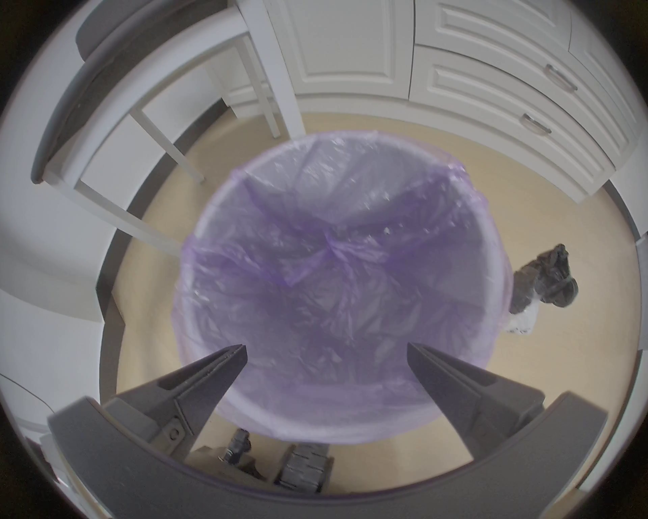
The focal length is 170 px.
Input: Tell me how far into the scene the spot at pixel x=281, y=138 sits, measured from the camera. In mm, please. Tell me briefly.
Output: Roughly 537 mm from the viewpoint.
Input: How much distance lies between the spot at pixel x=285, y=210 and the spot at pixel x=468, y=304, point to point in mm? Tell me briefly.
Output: Around 172 mm, point to point.
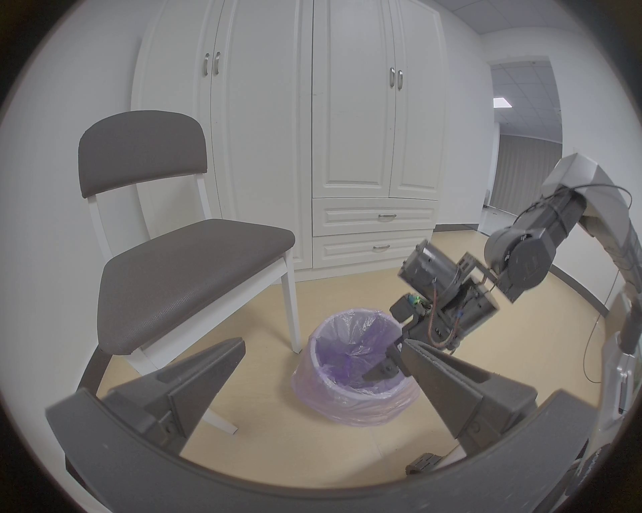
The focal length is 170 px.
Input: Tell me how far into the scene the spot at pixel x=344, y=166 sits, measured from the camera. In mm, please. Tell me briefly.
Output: Roughly 707 mm from the viewpoint.
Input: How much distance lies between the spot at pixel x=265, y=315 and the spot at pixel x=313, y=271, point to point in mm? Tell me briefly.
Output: Around 345 mm, point to point.
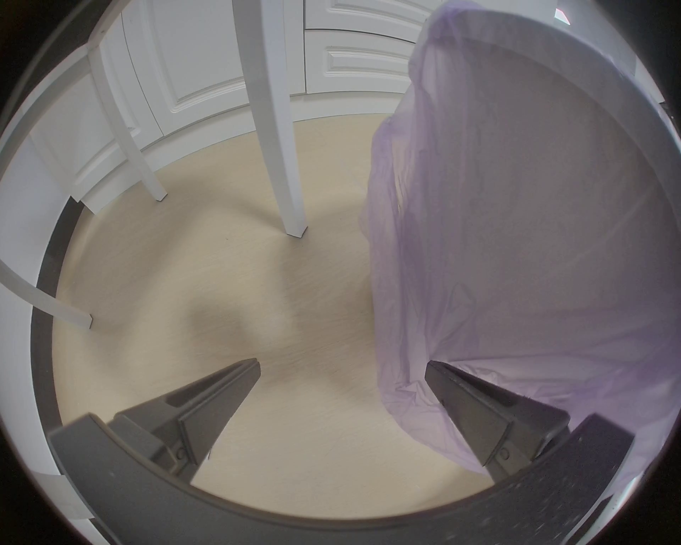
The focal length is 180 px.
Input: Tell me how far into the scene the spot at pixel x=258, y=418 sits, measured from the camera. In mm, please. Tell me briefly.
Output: Roughly 164 mm from the viewpoint.
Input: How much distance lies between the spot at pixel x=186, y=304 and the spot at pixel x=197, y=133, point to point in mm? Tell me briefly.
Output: Around 475 mm, point to point.
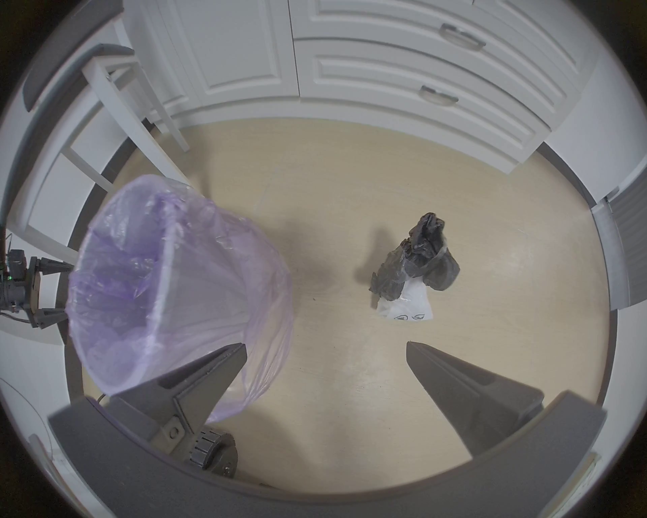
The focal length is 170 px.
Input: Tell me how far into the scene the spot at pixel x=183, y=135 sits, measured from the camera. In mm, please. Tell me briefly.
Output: Roughly 529 mm from the viewpoint.
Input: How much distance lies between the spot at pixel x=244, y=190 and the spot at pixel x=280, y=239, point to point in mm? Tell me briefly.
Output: Around 181 mm, point to point.
